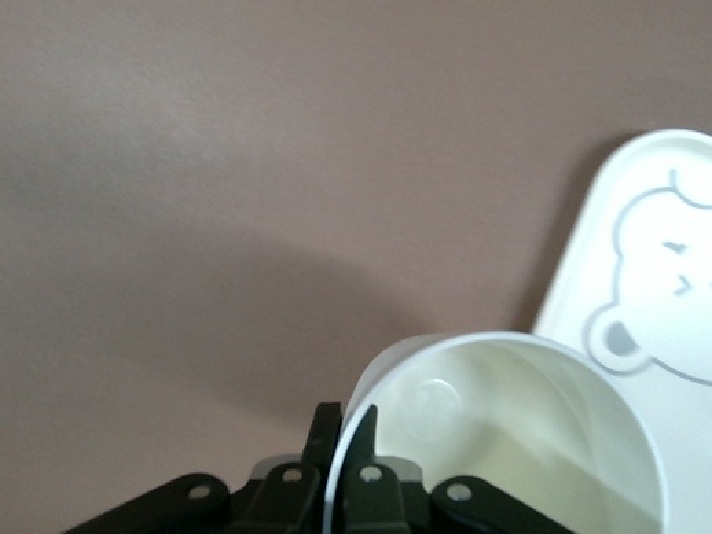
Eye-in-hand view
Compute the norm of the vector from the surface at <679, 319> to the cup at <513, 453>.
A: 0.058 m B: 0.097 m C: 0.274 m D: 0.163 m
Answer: B
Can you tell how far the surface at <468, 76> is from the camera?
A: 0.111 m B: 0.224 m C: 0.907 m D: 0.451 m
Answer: B
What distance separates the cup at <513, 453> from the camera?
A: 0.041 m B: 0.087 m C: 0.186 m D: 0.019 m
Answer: C
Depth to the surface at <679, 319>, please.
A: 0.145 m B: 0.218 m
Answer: B
